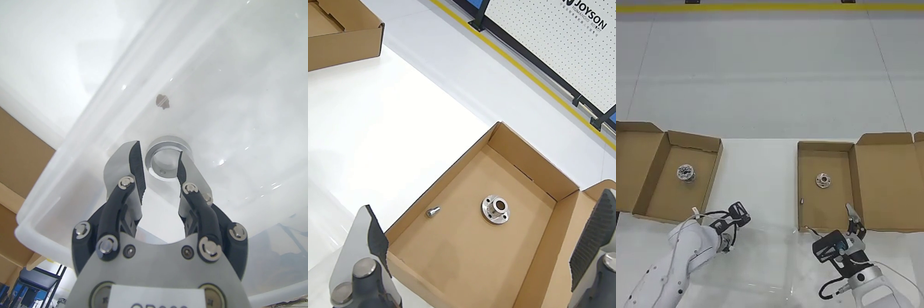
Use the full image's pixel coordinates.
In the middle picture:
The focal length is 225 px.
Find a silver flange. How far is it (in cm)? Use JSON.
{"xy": [494, 205], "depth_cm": 37.7}
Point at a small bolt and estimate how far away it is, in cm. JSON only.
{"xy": [431, 213], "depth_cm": 33.3}
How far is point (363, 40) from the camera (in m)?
0.408
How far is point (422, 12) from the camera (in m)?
1.570
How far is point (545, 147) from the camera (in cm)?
141.7
